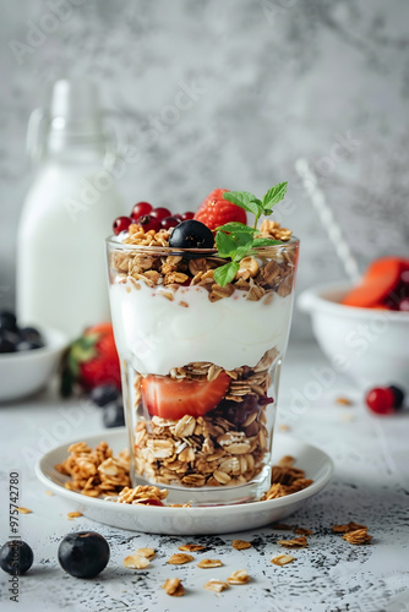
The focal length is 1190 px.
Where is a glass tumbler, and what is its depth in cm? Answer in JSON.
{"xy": [200, 365], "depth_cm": 55.1}
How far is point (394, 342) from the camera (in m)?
0.794
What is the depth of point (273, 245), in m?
0.546
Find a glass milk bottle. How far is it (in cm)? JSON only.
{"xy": [67, 214], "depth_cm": 89.8}
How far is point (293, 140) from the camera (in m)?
0.981
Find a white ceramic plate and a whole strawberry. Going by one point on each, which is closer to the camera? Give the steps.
White ceramic plate: pixel (187, 515), depth ~ 53.0 cm
Whole strawberry: pixel (91, 360), depth ~ 81.8 cm
Depths: 53.0 < 81.8
Closer: white ceramic plate
